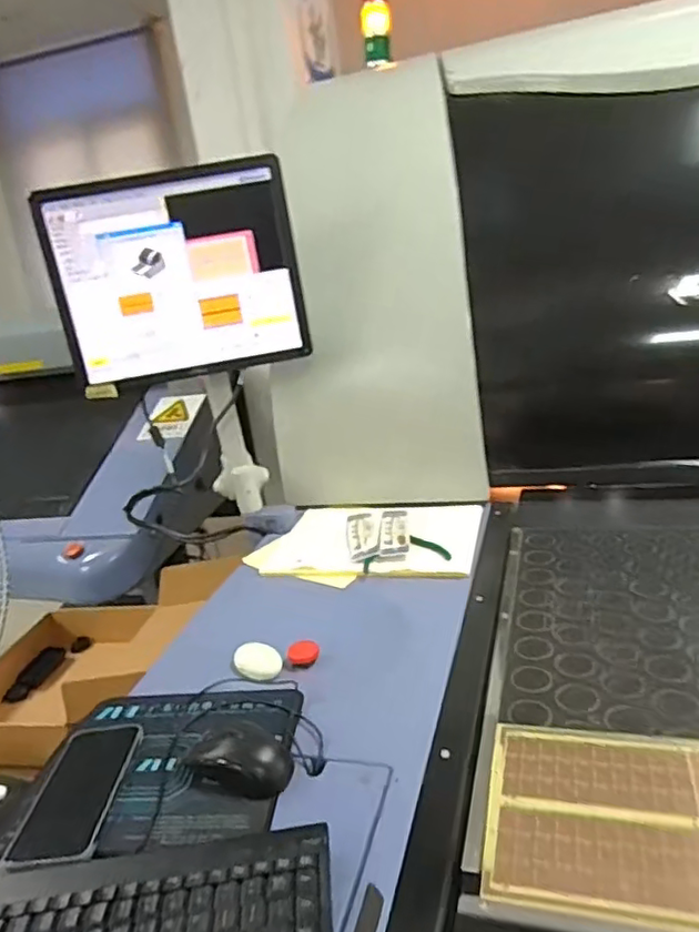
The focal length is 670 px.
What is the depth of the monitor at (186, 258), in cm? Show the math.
Endpoints: (51, 288), (295, 249)
Actual size ≈ 38.8 cm
Size in the image = √((295 − 51)² + (288 − 249)²) = 247 px
Depth = focal length × actual size ÷ size in the image = 670 × 38.8 ÷ 247 = 105.2 cm
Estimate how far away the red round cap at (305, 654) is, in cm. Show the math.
Endpoints: (286, 654), (319, 654)
Actual size ≈ 4.2 cm
Size in the image = 319 − 286 = 33 px
Depth = focal length × actual size ÷ size in the image = 670 × 4.2 ÷ 33 = 85.3 cm
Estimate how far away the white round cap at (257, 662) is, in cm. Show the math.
Endpoints: (232, 662), (283, 662)
Actual size ≈ 6.4 cm
Size in the image = 283 − 232 = 51 px
Depth = focal length × actual size ÷ size in the image = 670 × 6.4 ÷ 51 = 84.1 cm
